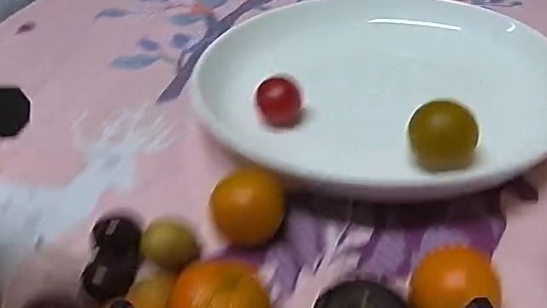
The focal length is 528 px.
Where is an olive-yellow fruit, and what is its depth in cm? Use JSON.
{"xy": [442, 134], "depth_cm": 27.2}
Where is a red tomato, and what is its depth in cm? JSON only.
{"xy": [277, 99], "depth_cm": 31.9}
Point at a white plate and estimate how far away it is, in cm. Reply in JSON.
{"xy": [514, 50], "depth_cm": 37.1}
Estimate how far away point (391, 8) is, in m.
0.431
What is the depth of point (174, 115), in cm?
36.5
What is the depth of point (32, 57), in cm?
47.6
